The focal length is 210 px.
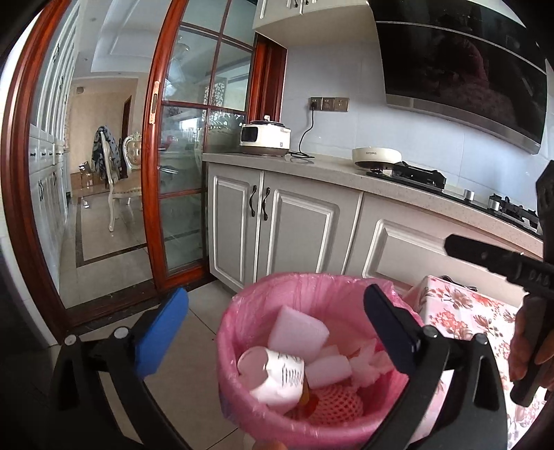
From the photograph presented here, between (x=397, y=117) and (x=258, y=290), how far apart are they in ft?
3.615

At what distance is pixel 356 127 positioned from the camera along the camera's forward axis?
3.390 ft

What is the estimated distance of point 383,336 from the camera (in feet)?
0.273

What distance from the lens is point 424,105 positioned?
69.7 cm

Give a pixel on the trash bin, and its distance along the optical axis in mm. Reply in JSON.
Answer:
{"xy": [242, 305], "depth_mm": 239}

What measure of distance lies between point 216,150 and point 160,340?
4.286 feet

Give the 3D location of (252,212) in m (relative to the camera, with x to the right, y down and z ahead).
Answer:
(-0.099, -0.063, 0.870)

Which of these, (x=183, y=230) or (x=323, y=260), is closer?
(x=323, y=260)

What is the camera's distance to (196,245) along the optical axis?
1.314 meters

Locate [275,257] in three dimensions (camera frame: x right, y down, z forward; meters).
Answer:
(-0.002, 0.117, 0.852)

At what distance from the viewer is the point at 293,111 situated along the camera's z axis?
1252 mm

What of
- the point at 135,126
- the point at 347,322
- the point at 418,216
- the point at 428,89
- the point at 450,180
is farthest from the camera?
the point at 135,126

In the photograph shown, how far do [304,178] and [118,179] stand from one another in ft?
7.288

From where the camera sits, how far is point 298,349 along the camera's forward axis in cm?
25.2

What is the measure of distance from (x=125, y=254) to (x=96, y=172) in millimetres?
1089

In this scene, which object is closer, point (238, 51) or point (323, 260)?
point (323, 260)

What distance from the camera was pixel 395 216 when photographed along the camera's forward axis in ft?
1.708

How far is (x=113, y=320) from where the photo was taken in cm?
83.5
